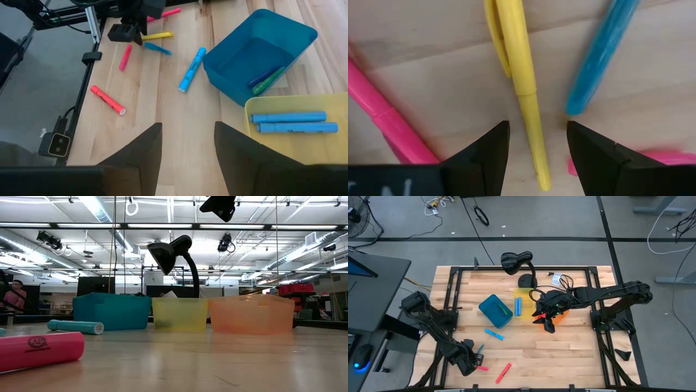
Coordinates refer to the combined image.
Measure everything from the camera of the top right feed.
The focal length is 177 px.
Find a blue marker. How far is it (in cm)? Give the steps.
Location: (601, 54)
Opposite edges: (588, 49), (610, 60)
Apparent size = sqrt((610 - 588)^2 + (60 - 49)^2) = 25 px
Actual size: about 1.2 cm
Depth = focal length * actual size / apparent size = 177 * 1.2 / 25 = 8.5 cm
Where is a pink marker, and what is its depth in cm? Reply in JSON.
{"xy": [386, 120], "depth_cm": 9.9}
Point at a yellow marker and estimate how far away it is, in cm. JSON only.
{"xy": [524, 103], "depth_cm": 10.0}
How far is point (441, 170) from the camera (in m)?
0.035
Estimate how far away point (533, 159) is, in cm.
12.1
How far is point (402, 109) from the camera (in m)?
0.105
